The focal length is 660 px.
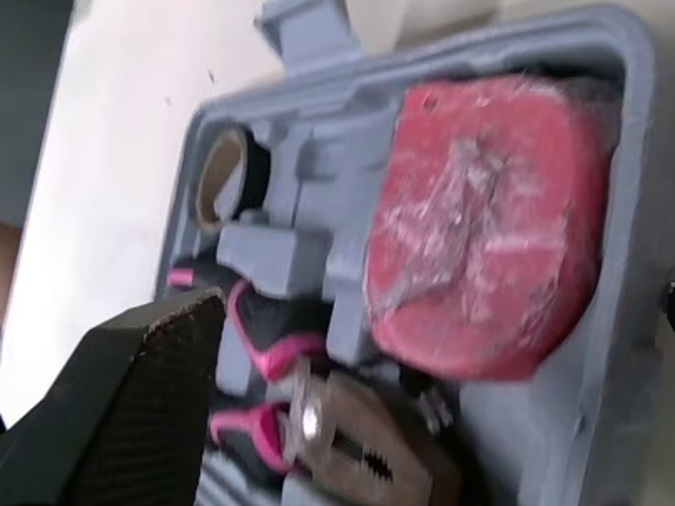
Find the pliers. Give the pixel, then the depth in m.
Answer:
(353, 465), 0.140 m

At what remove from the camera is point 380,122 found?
0.17 metres

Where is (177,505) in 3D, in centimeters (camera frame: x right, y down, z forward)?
(-1.9, 3.1, 8.2)

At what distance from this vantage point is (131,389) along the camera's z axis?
6.9 cm

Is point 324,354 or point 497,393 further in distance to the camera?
point 324,354

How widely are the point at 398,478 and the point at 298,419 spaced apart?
0.04 m

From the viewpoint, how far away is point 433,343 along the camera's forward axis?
0.12 meters

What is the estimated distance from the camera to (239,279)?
0.20 meters

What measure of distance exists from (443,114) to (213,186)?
5.26 inches

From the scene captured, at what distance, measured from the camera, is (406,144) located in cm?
13.2

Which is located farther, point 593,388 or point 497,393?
point 497,393

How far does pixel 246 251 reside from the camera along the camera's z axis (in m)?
0.20

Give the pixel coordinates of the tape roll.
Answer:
(223,174)

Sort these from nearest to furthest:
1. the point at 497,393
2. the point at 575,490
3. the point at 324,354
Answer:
the point at 575,490 < the point at 497,393 < the point at 324,354

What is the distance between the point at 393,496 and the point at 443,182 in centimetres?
6.3

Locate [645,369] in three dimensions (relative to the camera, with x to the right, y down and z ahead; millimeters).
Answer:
(45, 17, 93)

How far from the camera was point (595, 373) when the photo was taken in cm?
8.8

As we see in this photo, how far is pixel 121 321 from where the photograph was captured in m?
0.08

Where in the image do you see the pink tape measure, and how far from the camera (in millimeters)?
(478, 221), 114 millimeters
